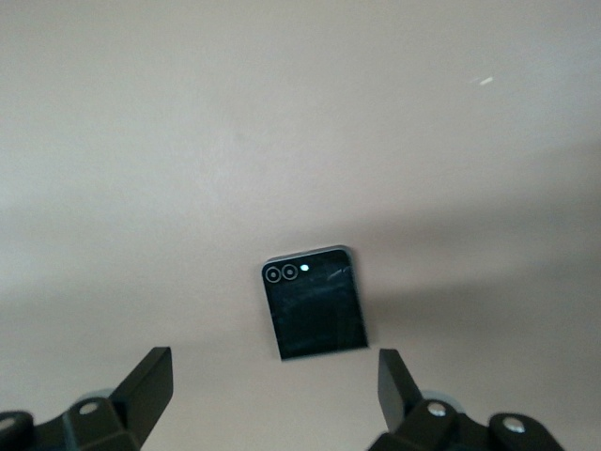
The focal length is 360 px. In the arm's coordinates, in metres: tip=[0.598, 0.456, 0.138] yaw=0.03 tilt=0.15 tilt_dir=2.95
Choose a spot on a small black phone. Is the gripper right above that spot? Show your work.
Small black phone: at (314, 302)
Spot straight below the gripper: (310, 288)
Offset right in the image ≈ 0.003 m
Offset up in the image ≈ -0.011 m
Image right, in the arm's axes = (cos(yaw), sin(yaw)) = (cos(0.03), sin(0.03)) = (1.000, 0.030)
Image up, in the arm's axes = (-sin(yaw), cos(yaw)) = (-0.030, 1.000)
Move = offset right · image right + offset up · image up = 0.003 · (1.000, 0.030) + (-0.011) · (-0.030, 1.000) = (0.003, -0.011) m
New position = tip + move = (0.598, 0.456) + (0.003, -0.011) = (0.601, 0.445) m
Distance to move = √(0.003² + (-0.011)²) = 0.011 m
Lined up (within 0.02 m)? 0.011 < 0.02, so yes
